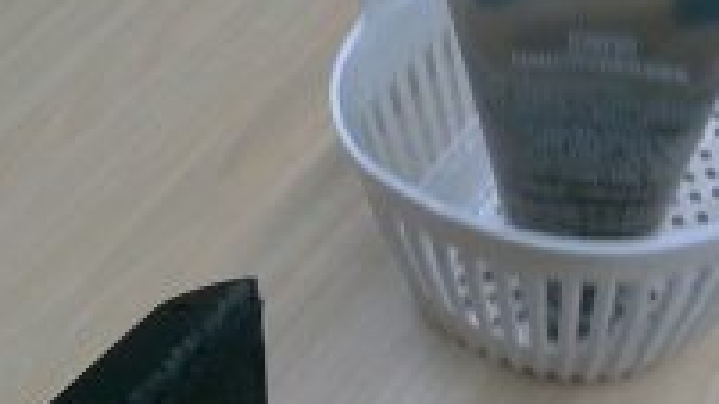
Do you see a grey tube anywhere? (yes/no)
Yes.

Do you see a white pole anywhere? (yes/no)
No.

